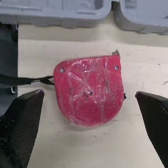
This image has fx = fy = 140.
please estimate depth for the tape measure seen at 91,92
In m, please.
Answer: 0.107 m
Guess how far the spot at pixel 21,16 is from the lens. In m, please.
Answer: 0.102 m
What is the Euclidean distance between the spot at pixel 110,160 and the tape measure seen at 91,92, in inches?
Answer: 2.7 in
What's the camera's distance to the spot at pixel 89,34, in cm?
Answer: 12.7 cm
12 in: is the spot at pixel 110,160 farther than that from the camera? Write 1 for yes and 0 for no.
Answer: 0
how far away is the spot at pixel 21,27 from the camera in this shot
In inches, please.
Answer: 4.6 in
